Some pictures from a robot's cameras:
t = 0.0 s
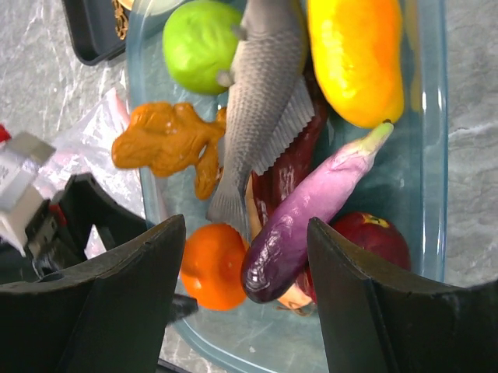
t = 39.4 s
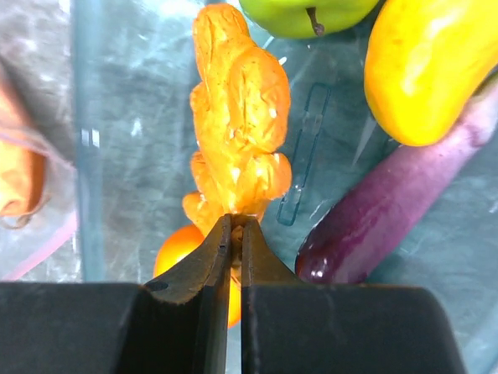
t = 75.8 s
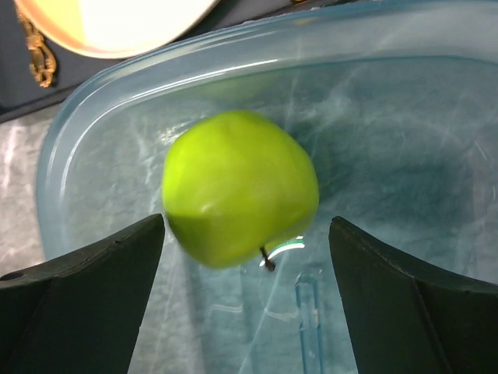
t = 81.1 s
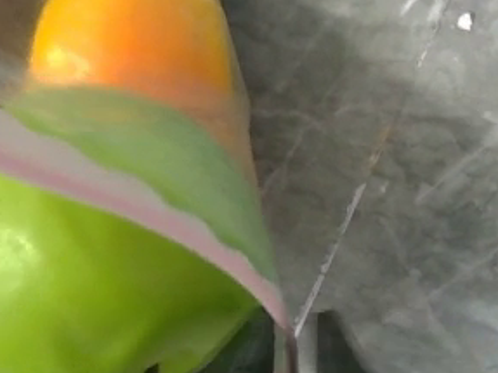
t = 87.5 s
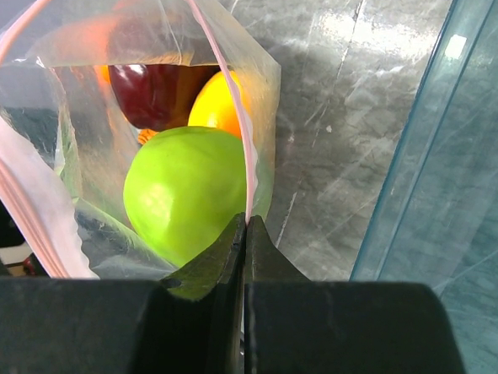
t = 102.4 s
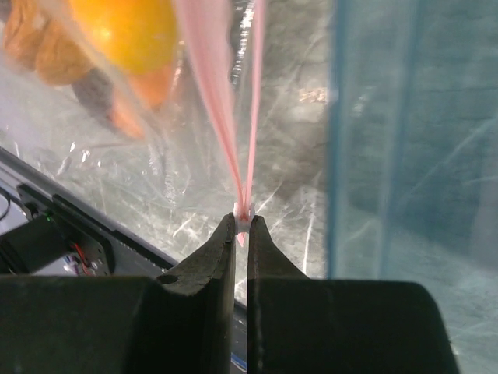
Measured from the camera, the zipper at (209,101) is 181 mm away.
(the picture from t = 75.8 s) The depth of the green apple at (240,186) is 128 mm.
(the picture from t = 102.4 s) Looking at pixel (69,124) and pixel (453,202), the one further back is pixel (69,124).
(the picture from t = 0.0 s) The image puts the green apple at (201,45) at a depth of 246 mm.
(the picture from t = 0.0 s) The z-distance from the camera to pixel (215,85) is 267 mm.
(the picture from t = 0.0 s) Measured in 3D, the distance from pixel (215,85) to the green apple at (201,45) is 35 mm.
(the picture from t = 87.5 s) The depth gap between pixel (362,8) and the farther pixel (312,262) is 69 mm.
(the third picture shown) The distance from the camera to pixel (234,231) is 130 mm.
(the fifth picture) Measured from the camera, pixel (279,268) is 87 mm away.
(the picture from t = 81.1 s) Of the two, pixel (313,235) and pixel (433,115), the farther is pixel (313,235).
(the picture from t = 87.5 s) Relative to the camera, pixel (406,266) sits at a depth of 243 mm.
